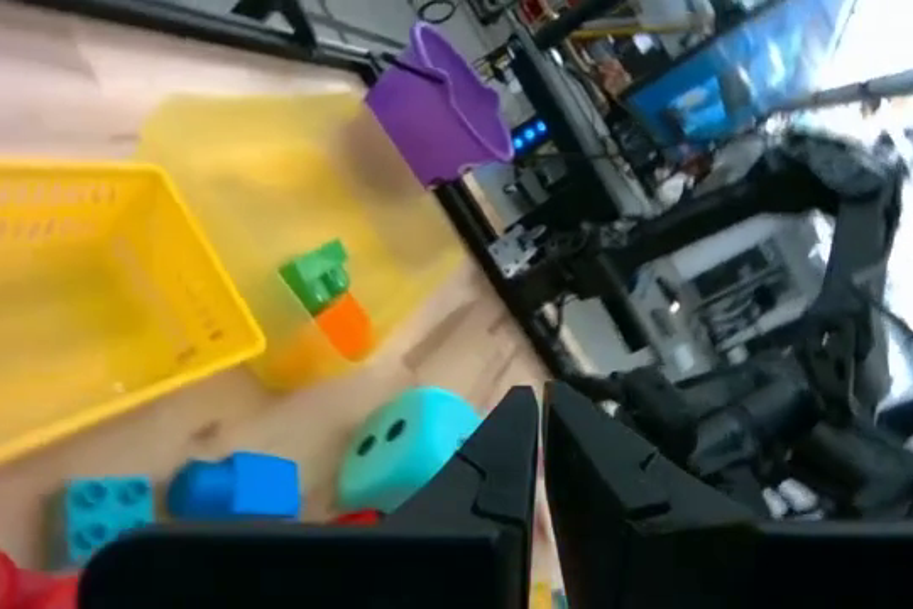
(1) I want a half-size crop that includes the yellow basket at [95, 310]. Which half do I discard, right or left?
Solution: right
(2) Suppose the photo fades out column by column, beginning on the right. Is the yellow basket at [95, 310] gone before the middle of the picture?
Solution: no
